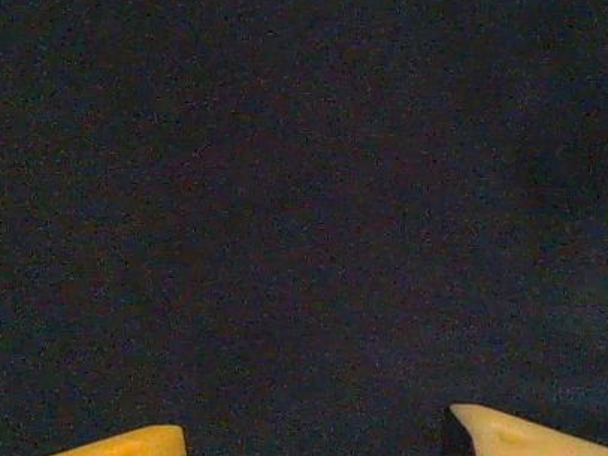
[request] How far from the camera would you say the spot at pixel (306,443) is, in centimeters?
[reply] 18
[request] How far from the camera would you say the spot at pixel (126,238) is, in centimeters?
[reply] 16
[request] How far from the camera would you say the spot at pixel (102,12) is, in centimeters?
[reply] 15
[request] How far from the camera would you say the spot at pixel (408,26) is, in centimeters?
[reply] 16
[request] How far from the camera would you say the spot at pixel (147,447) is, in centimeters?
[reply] 8
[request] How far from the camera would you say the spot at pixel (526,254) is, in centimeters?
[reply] 17
